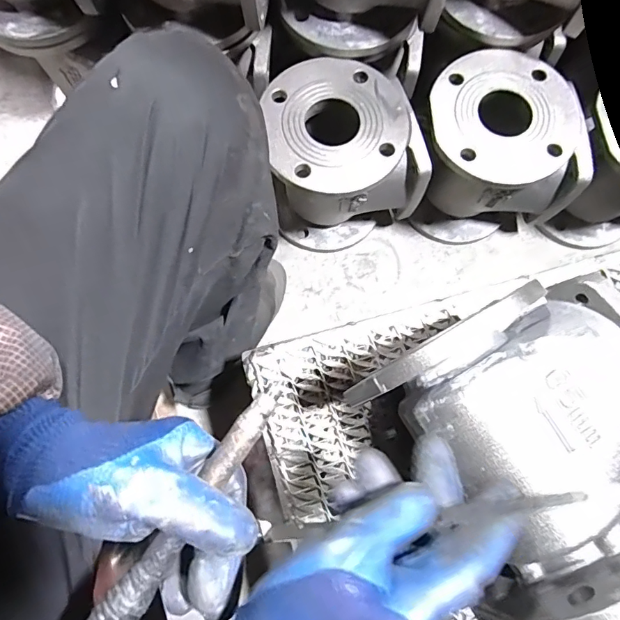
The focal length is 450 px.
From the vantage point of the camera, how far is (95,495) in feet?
0.710

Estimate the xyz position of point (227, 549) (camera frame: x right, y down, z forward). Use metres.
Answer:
(-0.041, 0.120, 0.226)

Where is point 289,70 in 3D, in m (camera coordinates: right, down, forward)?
(-0.025, -0.290, 0.545)

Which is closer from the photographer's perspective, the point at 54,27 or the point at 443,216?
the point at 54,27

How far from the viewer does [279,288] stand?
2.186 feet

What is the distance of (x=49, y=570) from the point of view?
0.271m

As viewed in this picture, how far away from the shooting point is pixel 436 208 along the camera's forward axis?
711 millimetres

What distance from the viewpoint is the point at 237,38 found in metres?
0.545

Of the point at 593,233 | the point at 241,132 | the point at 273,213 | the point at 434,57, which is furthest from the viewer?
the point at 593,233

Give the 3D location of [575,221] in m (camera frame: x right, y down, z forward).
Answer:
(0.402, -0.135, 0.682)

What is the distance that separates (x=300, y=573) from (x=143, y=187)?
227 millimetres

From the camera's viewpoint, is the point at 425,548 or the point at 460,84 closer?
the point at 425,548

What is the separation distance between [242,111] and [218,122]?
0.021 metres

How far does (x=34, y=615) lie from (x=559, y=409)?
353 millimetres

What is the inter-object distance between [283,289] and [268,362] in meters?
0.223

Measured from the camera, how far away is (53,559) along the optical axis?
27.4 cm

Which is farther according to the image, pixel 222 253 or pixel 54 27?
pixel 54 27

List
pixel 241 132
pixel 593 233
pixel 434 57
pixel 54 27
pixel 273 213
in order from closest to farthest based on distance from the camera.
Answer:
pixel 241 132 < pixel 273 213 < pixel 54 27 < pixel 434 57 < pixel 593 233

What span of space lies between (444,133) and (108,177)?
41.1 cm

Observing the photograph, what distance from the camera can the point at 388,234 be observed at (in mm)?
707

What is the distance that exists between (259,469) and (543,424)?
0.429m

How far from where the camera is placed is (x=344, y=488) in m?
0.262

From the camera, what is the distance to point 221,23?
0.526m
